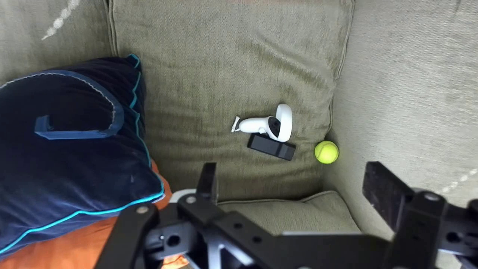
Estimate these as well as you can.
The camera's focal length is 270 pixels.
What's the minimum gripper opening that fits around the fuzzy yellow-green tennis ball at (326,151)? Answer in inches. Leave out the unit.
2.5
